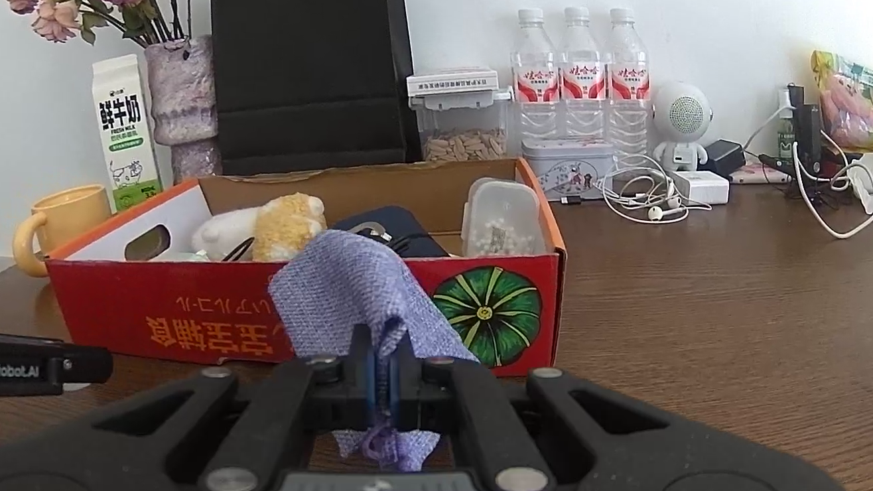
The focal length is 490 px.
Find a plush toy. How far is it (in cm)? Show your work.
Pixel: (287, 221)
Endpoints: (254, 228), (325, 225)
Span in pixels = sqrt((325 - 254)^2 + (228 - 225)^2) = 71 px
Physical span: about 5.5 cm
Distance = focal length * physical span / span in pixels = 490 * 5.5 / 71 = 38.0 cm
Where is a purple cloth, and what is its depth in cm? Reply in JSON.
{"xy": [346, 280], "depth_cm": 17.6}
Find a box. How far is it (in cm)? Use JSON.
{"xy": [177, 310], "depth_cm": 26.9}
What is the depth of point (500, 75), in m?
0.636
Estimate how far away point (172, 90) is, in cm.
62.6
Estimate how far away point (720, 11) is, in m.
0.526
